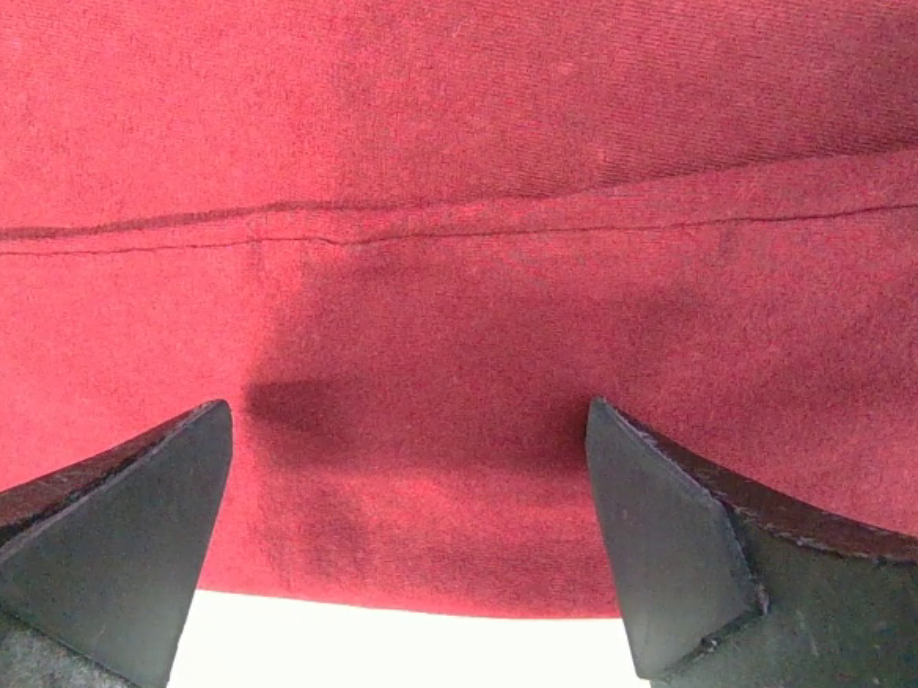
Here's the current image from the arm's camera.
forward end effector travel left to the maroon cloth at 371,208 (cm) = 2.6
side offset from the gripper to the maroon cloth at 371,208 (cm; positive means right) = -0.7
